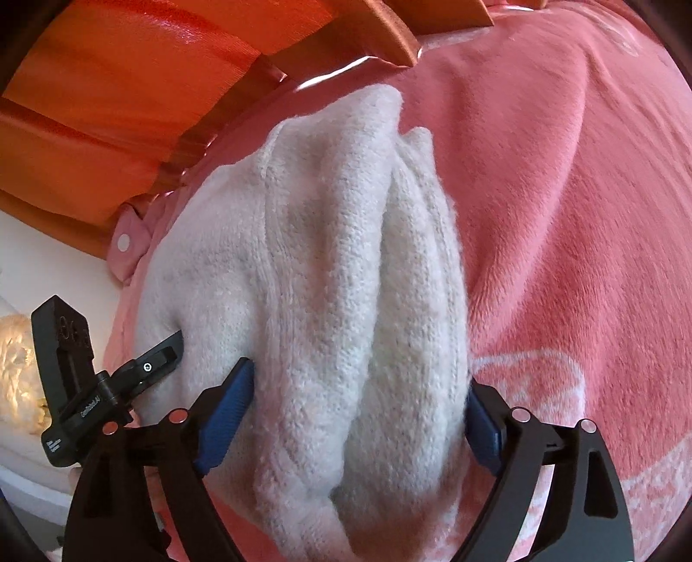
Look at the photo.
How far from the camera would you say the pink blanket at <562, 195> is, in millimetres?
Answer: roughly 101 millimetres
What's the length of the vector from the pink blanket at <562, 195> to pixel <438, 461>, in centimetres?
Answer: roughly 14.1 centimetres
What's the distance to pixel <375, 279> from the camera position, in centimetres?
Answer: roughly 9.6 centimetres
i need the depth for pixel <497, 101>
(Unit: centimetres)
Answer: roughly 13.5 centimetres
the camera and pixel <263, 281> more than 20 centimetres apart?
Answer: nope
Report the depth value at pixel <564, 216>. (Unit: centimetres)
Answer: roughly 10.0 centimetres
